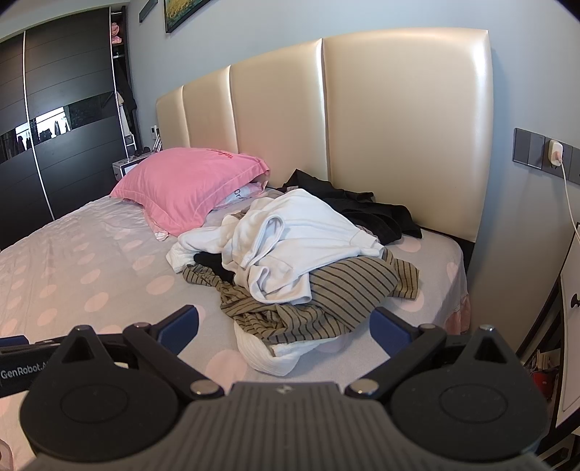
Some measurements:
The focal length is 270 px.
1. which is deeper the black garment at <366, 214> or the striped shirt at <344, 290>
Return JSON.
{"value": "black garment"}
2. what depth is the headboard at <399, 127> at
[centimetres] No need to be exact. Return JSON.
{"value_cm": 60}
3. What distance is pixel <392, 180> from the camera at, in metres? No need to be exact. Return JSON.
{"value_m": 0.68}
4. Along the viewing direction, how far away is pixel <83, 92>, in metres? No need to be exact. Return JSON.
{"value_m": 1.66}
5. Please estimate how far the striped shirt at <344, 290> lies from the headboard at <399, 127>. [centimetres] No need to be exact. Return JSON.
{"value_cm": 47}
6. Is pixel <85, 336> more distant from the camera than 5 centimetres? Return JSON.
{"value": true}
